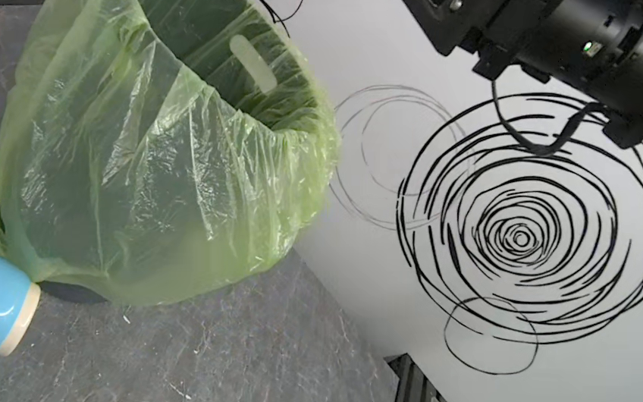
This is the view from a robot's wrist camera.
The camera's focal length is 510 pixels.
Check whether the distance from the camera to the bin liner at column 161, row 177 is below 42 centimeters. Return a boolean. true
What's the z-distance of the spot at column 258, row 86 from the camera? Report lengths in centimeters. 45.2 centimeters
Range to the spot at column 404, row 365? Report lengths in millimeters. 823 millimeters
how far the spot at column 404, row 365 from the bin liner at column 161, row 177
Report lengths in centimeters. 63.2 centimeters
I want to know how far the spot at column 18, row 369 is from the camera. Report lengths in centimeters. 35.0 centimeters
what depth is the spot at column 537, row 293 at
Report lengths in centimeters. 76.7 centimeters
